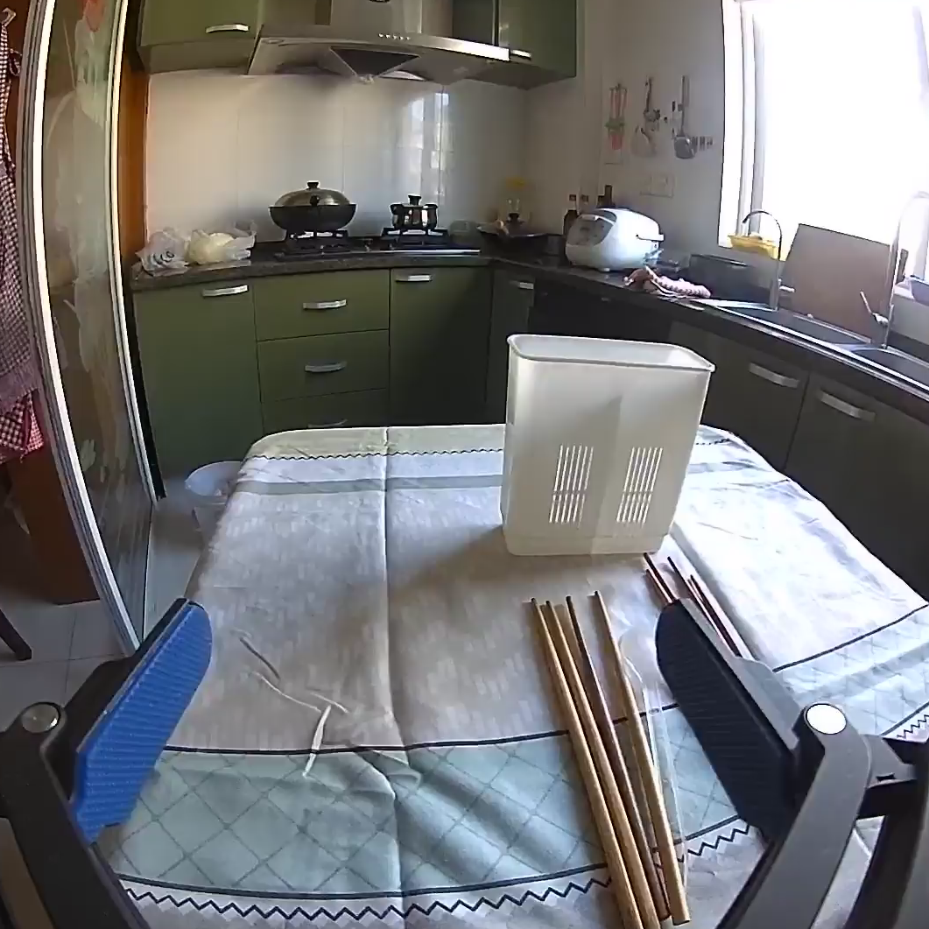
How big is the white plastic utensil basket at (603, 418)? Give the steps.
Physical span ≈ 16.6 cm
Edges: (601, 553), (611, 341)
Span in the image = √((611 − 601)² + (553 − 341)²) = 212 px
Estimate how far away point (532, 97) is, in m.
2.164
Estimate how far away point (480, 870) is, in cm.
18.8
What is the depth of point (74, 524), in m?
0.821
